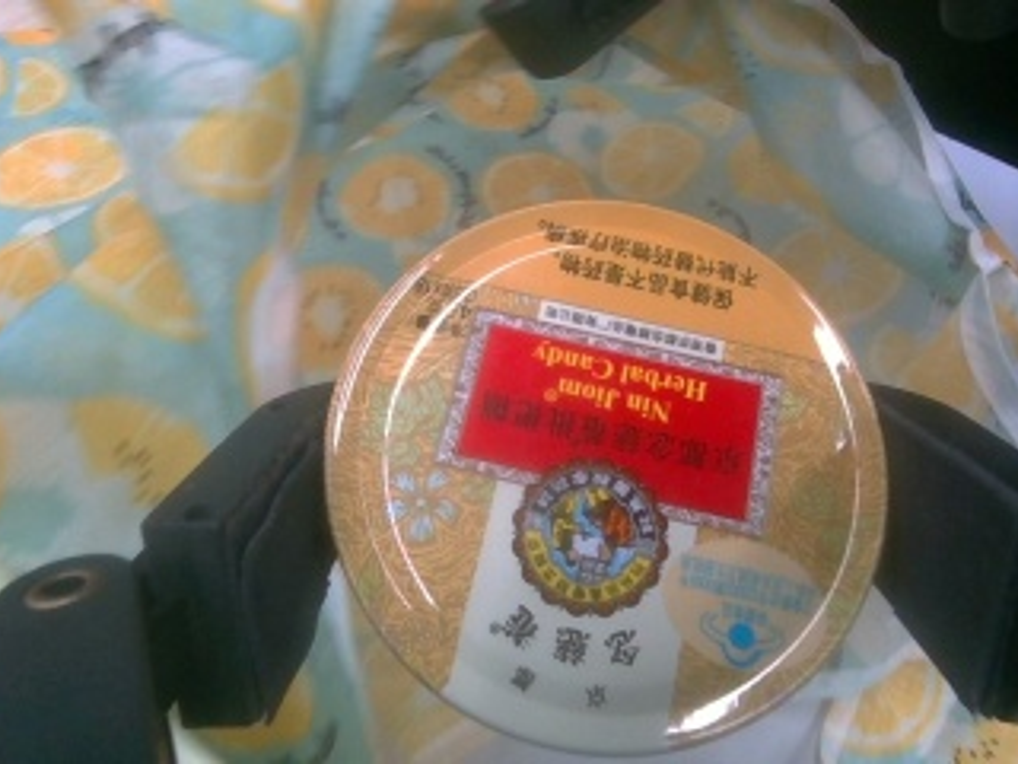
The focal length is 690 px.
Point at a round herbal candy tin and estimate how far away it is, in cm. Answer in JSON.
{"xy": [606, 453], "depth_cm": 7.2}
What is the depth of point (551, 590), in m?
0.069
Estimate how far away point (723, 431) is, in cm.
7.4
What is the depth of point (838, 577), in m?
0.073
